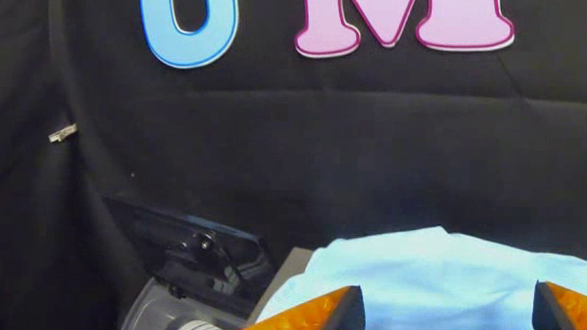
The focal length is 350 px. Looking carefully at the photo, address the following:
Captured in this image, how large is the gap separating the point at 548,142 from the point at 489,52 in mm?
200

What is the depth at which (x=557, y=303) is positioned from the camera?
101 mm

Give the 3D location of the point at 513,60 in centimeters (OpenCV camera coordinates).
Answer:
(30.1, -17.5, 41.0)

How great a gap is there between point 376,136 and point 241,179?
35.8 centimetres

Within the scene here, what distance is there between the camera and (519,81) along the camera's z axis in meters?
0.421

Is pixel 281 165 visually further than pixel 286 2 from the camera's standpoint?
Yes

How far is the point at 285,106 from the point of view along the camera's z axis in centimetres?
65.1

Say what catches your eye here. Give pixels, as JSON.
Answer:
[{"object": "pale blue buttoned shirt", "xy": [444, 302]}]

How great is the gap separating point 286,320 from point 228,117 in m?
0.640

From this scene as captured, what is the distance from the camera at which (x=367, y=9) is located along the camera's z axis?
48.1 centimetres

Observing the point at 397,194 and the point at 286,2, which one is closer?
the point at 286,2

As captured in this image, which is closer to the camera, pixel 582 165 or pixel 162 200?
pixel 582 165

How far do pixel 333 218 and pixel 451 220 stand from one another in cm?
25.2

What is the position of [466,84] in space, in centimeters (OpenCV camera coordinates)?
(25.2, -14.0, 46.7)

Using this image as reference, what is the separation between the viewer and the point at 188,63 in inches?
27.92

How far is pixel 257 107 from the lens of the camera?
0.682 m

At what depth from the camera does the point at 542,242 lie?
0.568 metres

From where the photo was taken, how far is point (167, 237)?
1.486 ft
